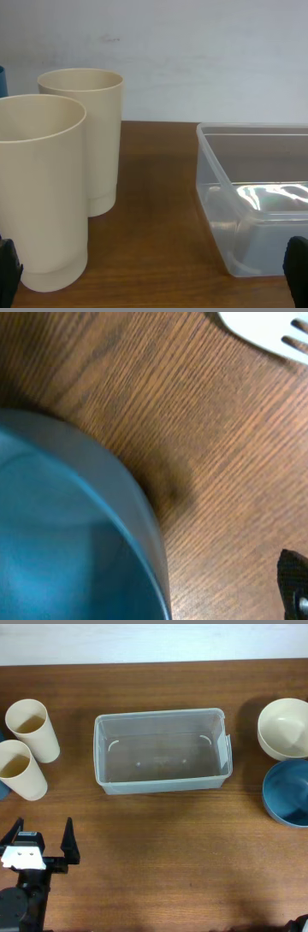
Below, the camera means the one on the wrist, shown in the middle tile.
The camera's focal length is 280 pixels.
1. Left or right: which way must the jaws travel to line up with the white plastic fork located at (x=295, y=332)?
right
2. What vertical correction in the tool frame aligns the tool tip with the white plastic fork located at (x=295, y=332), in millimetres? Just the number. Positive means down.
-73
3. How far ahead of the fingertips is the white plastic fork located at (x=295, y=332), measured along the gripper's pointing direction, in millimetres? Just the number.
47
